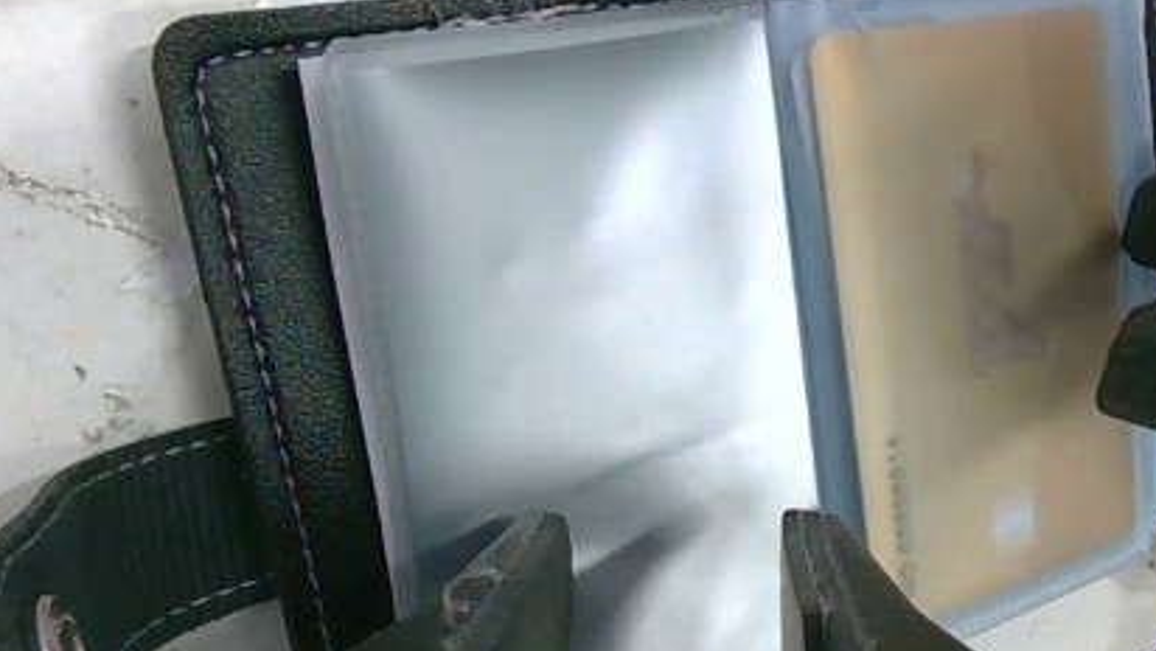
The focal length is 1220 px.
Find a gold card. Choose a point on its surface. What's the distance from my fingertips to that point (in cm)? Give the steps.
Where the fingertips would meet: pixel (678, 538), depth: about 14.9 cm
Gold card: pixel (960, 105), depth: about 17.3 cm
Ahead = object depth - fingertip depth = 17.3 - 14.9 = 2.4 cm
Right of the fingertips: about 3.9 cm
Down from the fingertips: about -5.8 cm
Total distance = sqrt(ahead^2 + right^2 + down^2) = sqrt(2.4^2 + 3.9^2 + (-5.8)^2) = 7.4 cm
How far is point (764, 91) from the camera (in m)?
0.156
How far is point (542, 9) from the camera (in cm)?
14.3
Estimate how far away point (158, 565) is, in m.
0.126
